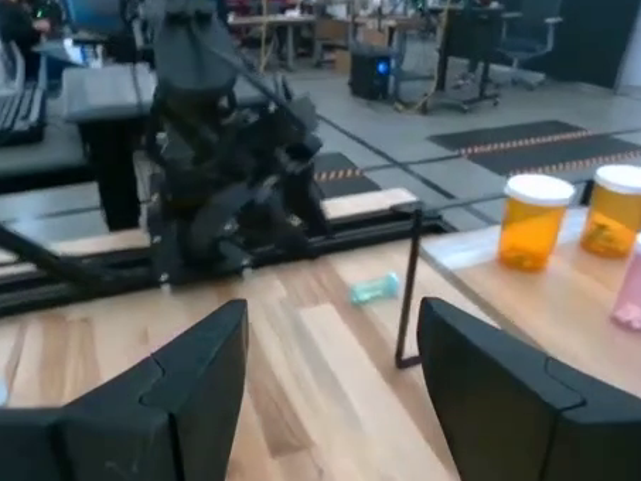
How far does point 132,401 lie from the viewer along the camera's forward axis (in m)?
0.059

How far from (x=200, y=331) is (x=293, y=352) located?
42.1 centimetres

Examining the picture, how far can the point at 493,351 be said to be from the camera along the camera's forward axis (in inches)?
3.07

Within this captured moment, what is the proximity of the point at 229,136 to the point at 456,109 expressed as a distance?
4541 millimetres

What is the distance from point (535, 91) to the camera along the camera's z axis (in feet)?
17.044

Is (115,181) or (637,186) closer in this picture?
(637,186)

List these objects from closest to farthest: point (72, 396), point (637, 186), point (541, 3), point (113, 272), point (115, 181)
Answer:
point (637, 186)
point (72, 396)
point (113, 272)
point (115, 181)
point (541, 3)

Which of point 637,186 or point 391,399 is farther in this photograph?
point 391,399

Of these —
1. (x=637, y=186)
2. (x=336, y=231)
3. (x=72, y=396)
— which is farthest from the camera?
(x=336, y=231)

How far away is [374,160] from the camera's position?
11.130ft

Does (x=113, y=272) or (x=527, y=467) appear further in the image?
(x=113, y=272)

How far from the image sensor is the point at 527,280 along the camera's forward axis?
35.9 centimetres

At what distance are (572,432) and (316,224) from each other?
16.23 inches

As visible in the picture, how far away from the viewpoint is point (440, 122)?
4192 millimetres

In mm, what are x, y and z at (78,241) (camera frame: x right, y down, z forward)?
(-375, 1, 684)

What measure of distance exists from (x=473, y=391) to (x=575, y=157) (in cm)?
386.1

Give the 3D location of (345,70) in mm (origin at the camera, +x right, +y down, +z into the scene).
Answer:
(314, -2181, 5886)

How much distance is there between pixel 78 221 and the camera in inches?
90.47

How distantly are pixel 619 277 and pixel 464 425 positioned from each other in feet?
1.130

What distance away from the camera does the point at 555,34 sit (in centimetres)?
516.5

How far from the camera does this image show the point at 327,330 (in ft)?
1.726

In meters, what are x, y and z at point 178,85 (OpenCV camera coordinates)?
(-0.106, -0.115, 0.335)

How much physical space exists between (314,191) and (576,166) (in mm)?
3350
